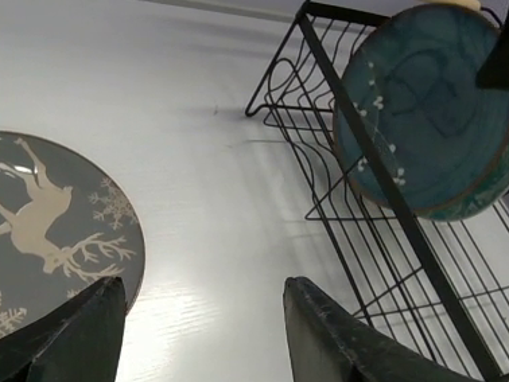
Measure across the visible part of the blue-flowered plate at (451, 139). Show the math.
Real size ≈ 21.8 cm
Opposite edges: (397, 14), (493, 201)
Size in pixels = √((493 - 397)² + (201 - 14)²) = 210 px
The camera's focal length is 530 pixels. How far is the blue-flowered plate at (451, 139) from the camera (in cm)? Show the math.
Depth = focal length · real size / size in pixels = 530 · 21.8 / 210 = 55.0 cm
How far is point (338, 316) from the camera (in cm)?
10.9
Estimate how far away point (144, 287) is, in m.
0.453
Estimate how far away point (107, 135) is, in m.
0.529
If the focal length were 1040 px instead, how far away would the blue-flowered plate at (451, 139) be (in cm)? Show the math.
Depth = focal length · real size / size in pixels = 1040 · 21.8 / 210 = 108.0 cm
